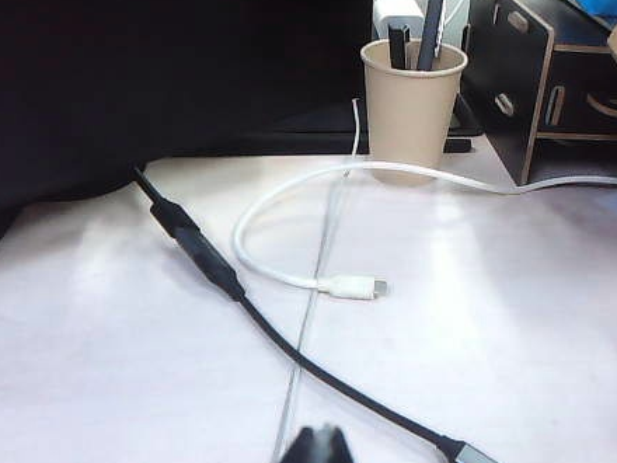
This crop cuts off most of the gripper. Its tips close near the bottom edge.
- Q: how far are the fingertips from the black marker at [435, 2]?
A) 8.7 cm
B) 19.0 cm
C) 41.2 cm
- C
